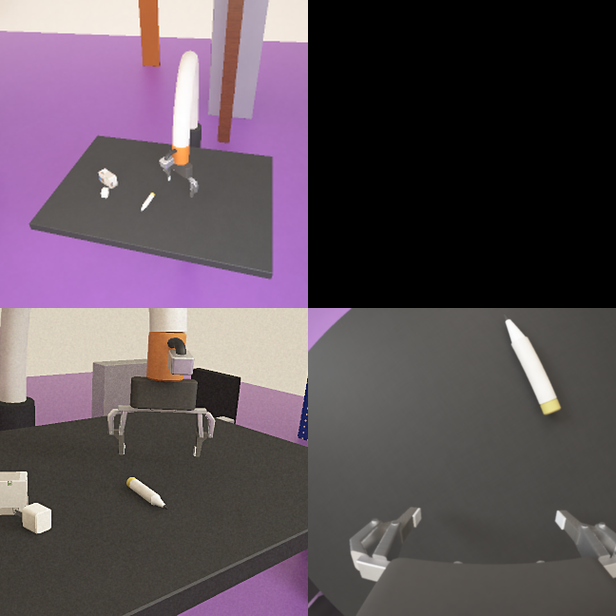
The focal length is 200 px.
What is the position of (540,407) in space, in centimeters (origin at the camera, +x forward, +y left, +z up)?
(14.8, -6.4, 4.5)

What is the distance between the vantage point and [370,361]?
0.506 ft

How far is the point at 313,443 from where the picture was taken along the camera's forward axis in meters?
0.17

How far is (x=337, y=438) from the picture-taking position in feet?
0.55

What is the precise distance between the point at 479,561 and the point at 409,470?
0.11 meters

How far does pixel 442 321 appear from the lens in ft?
0.47

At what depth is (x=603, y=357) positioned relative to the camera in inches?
5.26

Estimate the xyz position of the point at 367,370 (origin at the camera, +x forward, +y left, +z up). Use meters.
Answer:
(0.156, 0.090, 0.086)

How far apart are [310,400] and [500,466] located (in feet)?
0.70

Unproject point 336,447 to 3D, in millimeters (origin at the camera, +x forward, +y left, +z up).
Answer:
(169, 127, 15)

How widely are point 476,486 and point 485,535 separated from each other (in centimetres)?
4.7

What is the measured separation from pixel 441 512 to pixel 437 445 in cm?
5.8

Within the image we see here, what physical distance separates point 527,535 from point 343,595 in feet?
0.89

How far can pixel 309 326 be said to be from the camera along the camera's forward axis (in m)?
0.91

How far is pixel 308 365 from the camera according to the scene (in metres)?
0.16

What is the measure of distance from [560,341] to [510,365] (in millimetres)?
57

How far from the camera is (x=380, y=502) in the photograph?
172mm

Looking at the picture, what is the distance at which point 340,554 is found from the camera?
0.622 ft

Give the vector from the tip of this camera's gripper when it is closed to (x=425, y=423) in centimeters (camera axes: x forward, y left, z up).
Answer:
(1.4, 5.1, 7.4)
